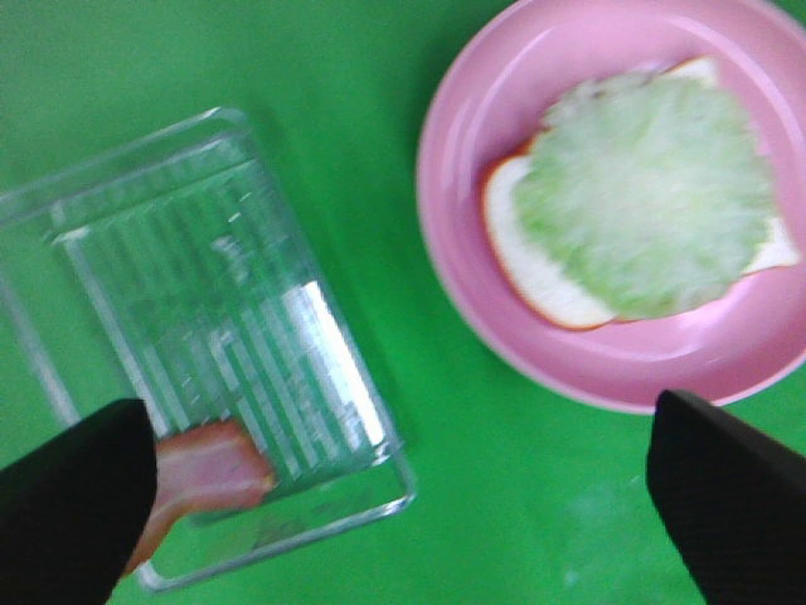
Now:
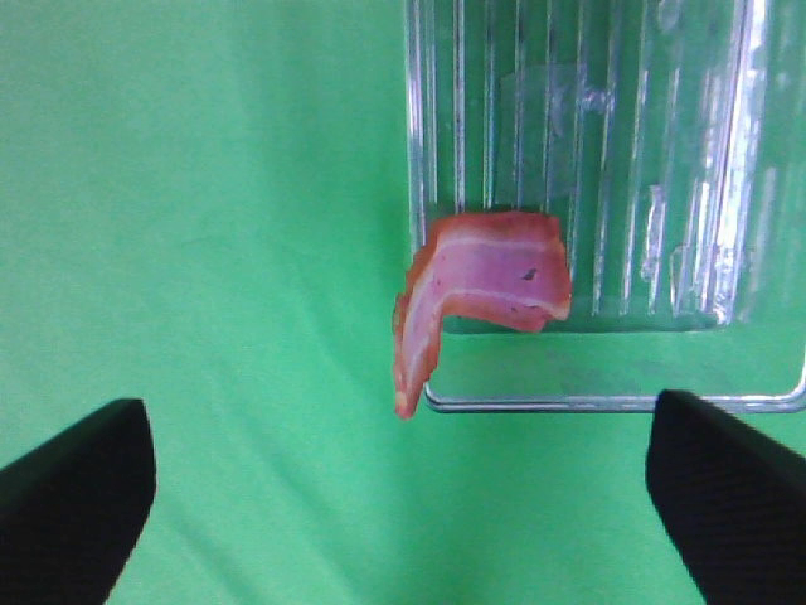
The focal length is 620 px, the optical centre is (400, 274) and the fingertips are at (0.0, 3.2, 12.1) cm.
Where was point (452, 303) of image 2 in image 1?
[184, 506]
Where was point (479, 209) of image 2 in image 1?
[177, 433]
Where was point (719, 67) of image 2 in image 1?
[291, 290]
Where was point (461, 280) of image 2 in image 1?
[184, 487]
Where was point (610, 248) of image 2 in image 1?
[283, 427]
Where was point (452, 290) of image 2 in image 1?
[180, 496]
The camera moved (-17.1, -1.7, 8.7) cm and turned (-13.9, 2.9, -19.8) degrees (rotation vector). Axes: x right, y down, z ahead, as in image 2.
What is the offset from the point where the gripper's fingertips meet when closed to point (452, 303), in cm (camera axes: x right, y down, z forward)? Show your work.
Same point in image 1: (184, 506)
Lens distortion: small
Without the rotation = (184, 506) rotated by (13.9, -2.9, 19.8) degrees = (119, 264)
Disparity in x = 119 - 452 = -333 px
Pixels from centre = 119 - 400 = -281 px
Depth = (focal length * move right - pixels from centre * move ahead) / disparity = (620 * (-17.1) - (-281) * 8.7) / (-333) = (-10602 - (-2444.7)) / (-333) = -8157.3 / (-333) = 24.5 cm
Right of the camera = (x - centre x) * depth / focal length = (452 - 400) * 24.5 / 620 = 2.1 cm
Down from the camera = (y - centre y) * depth / focal length = (303 - 274) * 24.5 / 620 = 1.1 cm
Offset = (right, down, depth) - fingertips = (2.1, 1.1, 24.5) - (0.0, 3.2, 12.1) = (2.1, -2.1, 12.4) cm
Is that point where the fingertips would close? no
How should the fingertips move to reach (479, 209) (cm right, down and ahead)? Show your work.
Same point in image 1: (177, 433)
Lens distortion: small
Without the rotation = (177, 433) rotated by (13.9, -2.9, 19.8) degrees = (130, 194)
Disparity in x = 130 - 479 = -349 px
Pixels from centre = 130 - 400 = -270 px
Depth = (focal length * move right - pixels from centre * move ahead) / disparity = (620 * (-17.1) - (-270) * 8.7) / (-349) = (-10602 - (-2349)) / (-349) = -8253 / (-349) = 23.6 cm
Right of the camera = (x - centre x) * depth / focal length = (479 - 400) * 23.6 / 620 = 3.0 cm
Down from the camera = (y - centre y) * depth / focal length = (209 - 274) * 23.6 / 620 = -2.5 cm
Offset = (right, down, depth) - fingertips = (3.0, -2.5, 23.6) - (0.0, 3.2, 12.1) = (3.0, -5.7, 11.5) cm
Is that point where the fingertips would close? no
